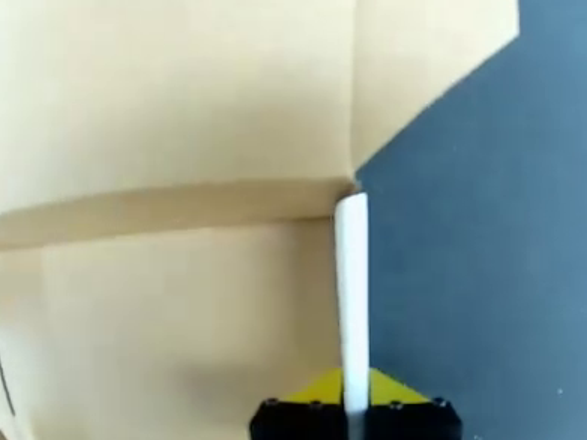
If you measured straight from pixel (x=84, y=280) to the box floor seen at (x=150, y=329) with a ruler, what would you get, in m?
0.041 m
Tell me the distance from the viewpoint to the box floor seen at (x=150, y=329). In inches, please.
4.5 in
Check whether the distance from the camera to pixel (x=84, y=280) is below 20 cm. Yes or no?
yes
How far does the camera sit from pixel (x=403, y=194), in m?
0.122 m
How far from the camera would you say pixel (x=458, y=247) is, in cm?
11.9 cm
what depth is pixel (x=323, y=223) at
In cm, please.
10.7 cm
